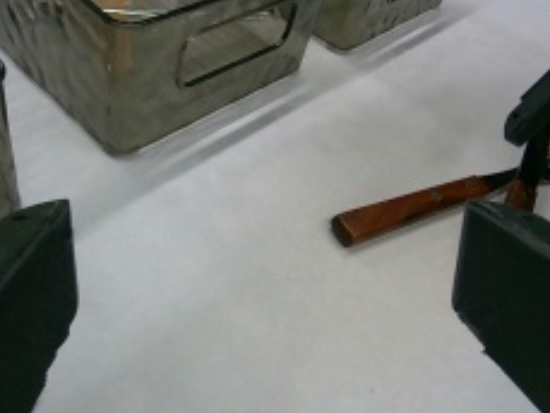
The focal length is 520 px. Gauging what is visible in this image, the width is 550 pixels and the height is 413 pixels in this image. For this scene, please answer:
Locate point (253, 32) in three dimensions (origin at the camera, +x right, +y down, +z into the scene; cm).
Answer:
(-1.5, -11.8, 35.1)

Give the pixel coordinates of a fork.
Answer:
(459,195)

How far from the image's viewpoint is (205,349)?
20.4 cm

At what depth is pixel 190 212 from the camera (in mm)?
246

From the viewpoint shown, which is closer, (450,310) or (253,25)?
(450,310)

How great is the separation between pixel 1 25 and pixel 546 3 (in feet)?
1.575

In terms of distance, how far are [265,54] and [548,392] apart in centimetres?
24.7

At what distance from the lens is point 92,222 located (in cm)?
22.9

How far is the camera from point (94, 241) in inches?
8.75

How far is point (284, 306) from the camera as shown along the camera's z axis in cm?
22.6

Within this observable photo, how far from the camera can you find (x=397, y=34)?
404mm

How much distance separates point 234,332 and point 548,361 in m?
0.147

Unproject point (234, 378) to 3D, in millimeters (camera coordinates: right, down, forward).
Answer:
(-16, 65, 199)

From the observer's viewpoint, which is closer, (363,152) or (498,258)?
(498,258)

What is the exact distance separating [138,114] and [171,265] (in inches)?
2.93

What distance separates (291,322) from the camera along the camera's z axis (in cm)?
22.1

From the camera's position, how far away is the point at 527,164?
0.318m

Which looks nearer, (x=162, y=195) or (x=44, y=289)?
(x=44, y=289)
